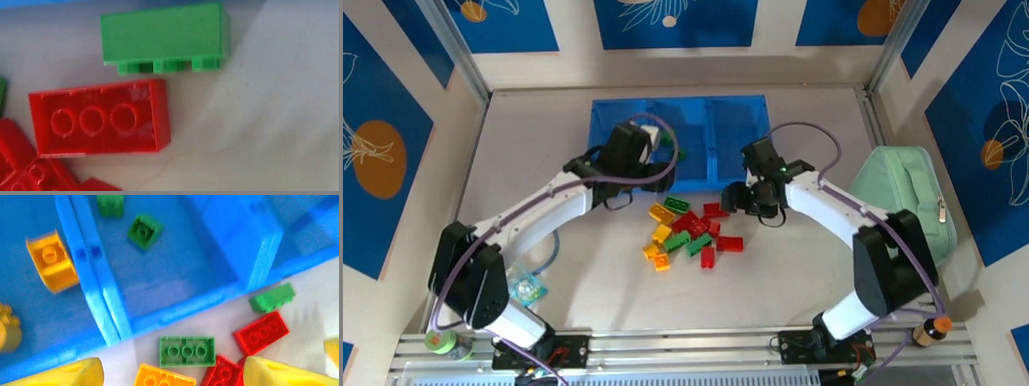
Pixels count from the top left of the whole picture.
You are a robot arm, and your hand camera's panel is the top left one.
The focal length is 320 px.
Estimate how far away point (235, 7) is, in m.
0.139
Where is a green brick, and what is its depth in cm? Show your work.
Position in the image: (164, 37)
Endpoints: (163, 7), (169, 73)
Size in pixels = sqrt((169 - 163)^2 + (73 - 7)^2) = 66 px
True size ≈ 2.5 cm
Distance = focal length * true size / size in pixels = 320 * 2.5 / 66 = 12.1 cm
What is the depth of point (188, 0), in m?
0.145
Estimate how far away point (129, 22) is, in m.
0.122
